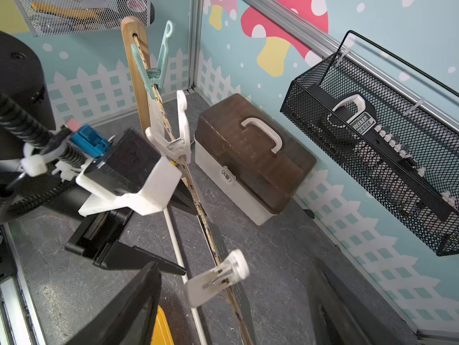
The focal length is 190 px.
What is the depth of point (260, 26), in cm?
56.9
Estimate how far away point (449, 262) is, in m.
0.466
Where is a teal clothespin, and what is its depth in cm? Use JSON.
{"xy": [154, 74], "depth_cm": 20.7}
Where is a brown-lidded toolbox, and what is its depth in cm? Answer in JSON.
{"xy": [255, 162], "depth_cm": 47.7}
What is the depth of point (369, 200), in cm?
54.8
